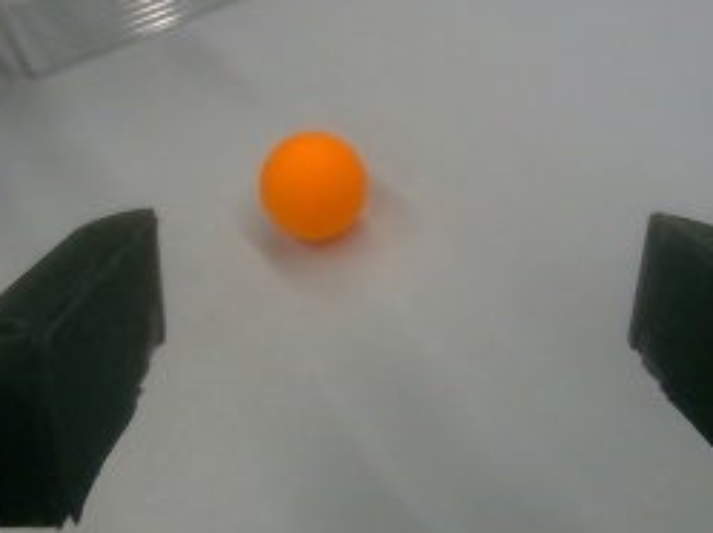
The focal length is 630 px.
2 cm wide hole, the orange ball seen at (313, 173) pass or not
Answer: no
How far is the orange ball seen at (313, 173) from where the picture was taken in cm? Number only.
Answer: 22.0
